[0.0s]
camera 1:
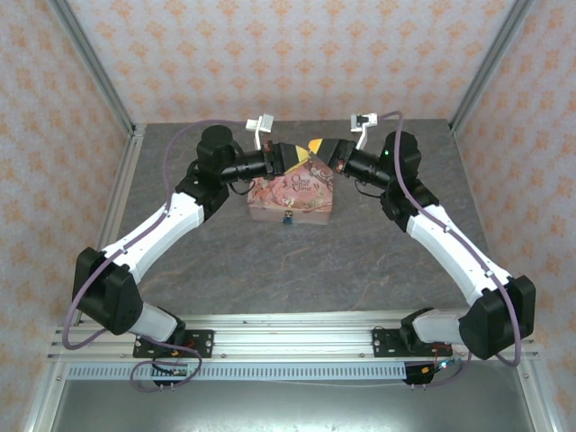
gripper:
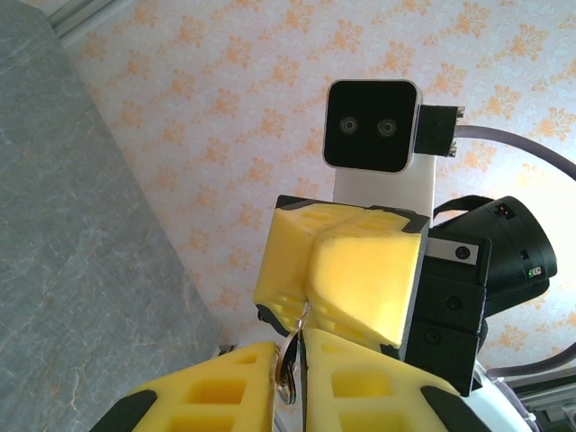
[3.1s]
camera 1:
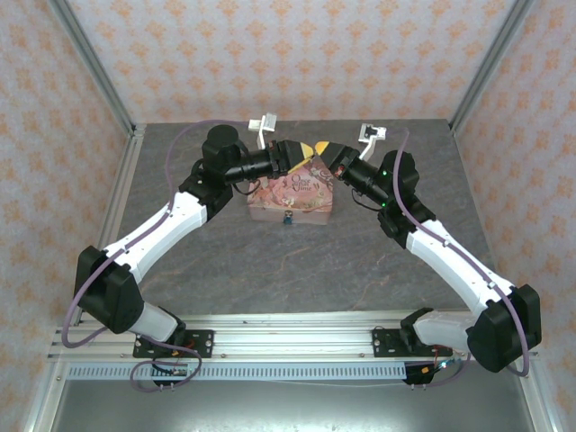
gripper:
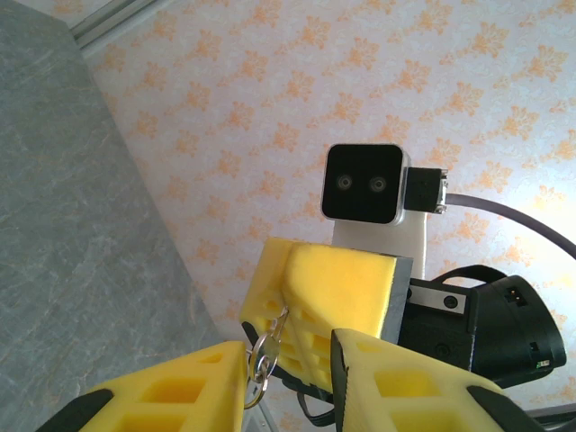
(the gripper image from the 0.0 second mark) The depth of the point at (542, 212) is 61.3 centimetres.
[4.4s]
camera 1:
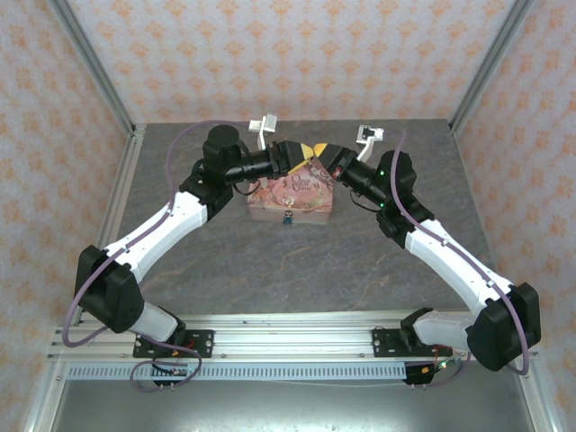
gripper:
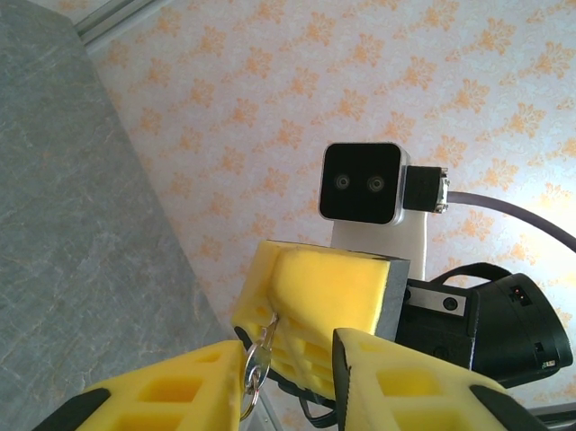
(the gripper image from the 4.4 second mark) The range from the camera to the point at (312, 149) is 65.4 centimetres.
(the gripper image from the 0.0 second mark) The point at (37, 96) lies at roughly 53.3 centimetres from the camera.
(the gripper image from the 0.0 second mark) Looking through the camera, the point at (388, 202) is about 18.1 centimetres away.
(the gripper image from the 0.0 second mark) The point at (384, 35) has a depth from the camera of 59.4 centimetres.
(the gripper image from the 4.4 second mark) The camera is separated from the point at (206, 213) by 72.4 centimetres.
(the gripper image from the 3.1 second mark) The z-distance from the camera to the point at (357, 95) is 62.0 centimetres.
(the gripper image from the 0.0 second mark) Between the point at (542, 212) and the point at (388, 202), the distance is 58.8 centimetres.
